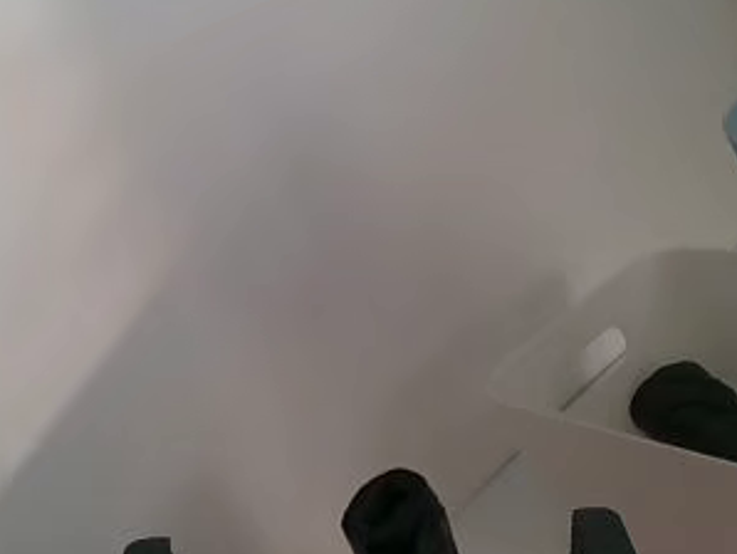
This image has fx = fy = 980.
proximity winner point <473, 520> vs point <23, 218>:
point <23, 218>
less depth (point <213, 204> vs point <545, 122>):
point <213, 204>
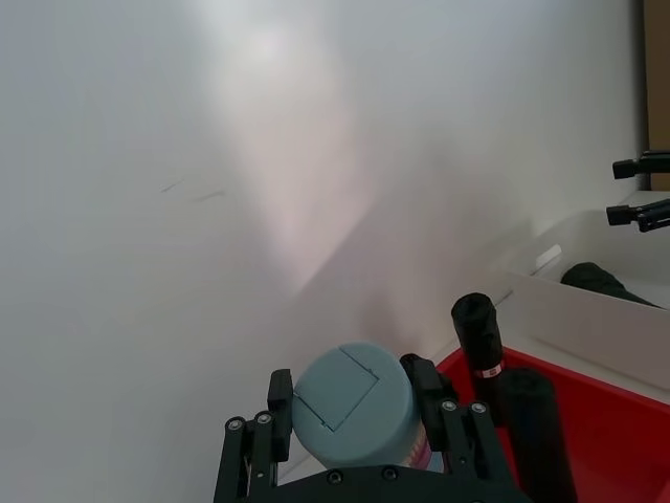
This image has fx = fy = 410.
proximity winner point <426, 157> vs point <620, 475>:
point <620, 475>
less depth (point <280, 257> vs point <551, 183>):
point <280, 257>
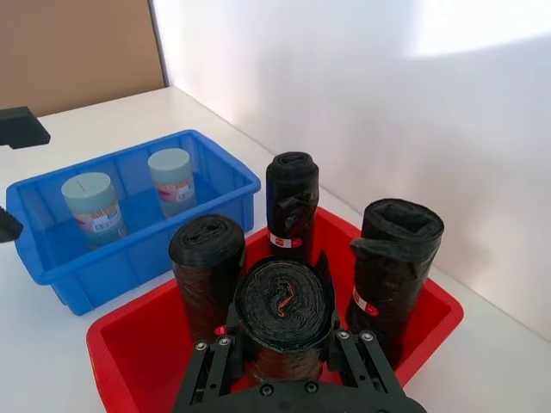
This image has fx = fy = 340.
proximity winner point <310, 190> vs point <199, 112>:
point <310, 190>
less depth (point <109, 226> vs point <290, 327>):
point <290, 327>
